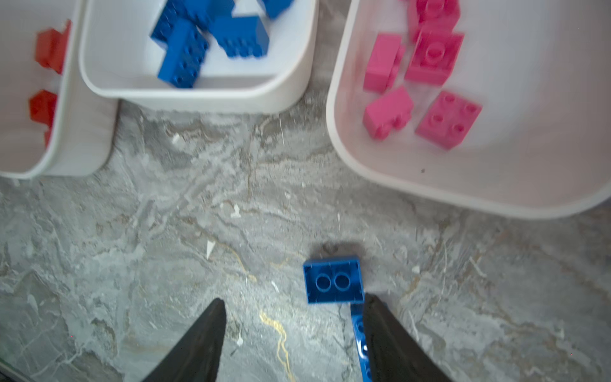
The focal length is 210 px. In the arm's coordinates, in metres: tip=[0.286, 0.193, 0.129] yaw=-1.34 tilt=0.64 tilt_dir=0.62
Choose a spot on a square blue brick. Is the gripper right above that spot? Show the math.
Square blue brick: pixel (333, 281)
Where the gripper would land: (318, 262)
Error right in the image ≈ 0.012 m
Error up in the image ≈ -0.015 m
Image right, in the arm's axes = (cos(yaw), sin(yaw)) = (cos(-1.34), sin(-1.34)) = (0.229, -0.973)
Image up, in the arm's axes = (-sin(yaw), cos(yaw)) = (0.973, 0.229)
Move = error right × image right + error up × image up = 0.012 × (0.229, -0.973) + (-0.015) × (0.973, 0.229) = (-0.012, -0.015) m
New position = tip + move = (0.286, 0.193) + (-0.012, -0.015) = (0.274, 0.178) m
Length of the move = √((-0.012)² + (-0.015)²) = 0.019 m
Lined up (within 0.02 m)? 0.019 < 0.02, so yes
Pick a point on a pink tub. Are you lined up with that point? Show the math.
Pink tub: pixel (445, 179)
Where the gripper would land: (318, 262)
Error right in the image ≈ 0.109 m
Error up in the image ≈ 0.066 m
Image right, in the arm's axes = (cos(yaw), sin(yaw)) = (cos(-1.34), sin(-1.34)) = (0.229, -0.973)
Image up, in the arm's axes = (-sin(yaw), cos(yaw)) = (0.973, 0.229)
Move = error right × image right + error up × image up = 0.109 × (0.229, -0.973) + 0.066 × (0.973, 0.229) = (0.089, -0.091) m
New position = tip + move = (0.286, 0.193) + (0.089, -0.091) = (0.375, 0.102) m
Length of the move = √(0.089² + (-0.091)²) = 0.127 m
Lined up (within 0.02 m)? 0.127 ≥ 0.02, so no
